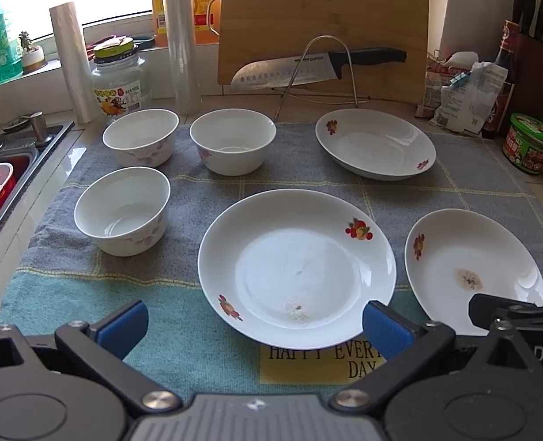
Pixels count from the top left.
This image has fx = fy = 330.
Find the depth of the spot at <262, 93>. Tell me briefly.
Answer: Maybe 617 mm.
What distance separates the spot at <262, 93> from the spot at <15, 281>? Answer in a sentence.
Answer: I'd say 535 mm.
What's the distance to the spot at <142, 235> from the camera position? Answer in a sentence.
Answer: That's 300 mm.
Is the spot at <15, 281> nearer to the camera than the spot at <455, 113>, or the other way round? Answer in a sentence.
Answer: The nearer one is the spot at <15, 281>.
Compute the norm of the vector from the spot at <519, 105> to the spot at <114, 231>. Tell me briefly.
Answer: Close to 738 mm.
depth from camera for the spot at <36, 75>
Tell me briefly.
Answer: Approximately 538 mm.
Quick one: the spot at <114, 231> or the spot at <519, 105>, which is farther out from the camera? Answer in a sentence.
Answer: My answer is the spot at <519, 105>.
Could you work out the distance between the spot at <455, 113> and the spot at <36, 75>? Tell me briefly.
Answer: About 867 mm apart.
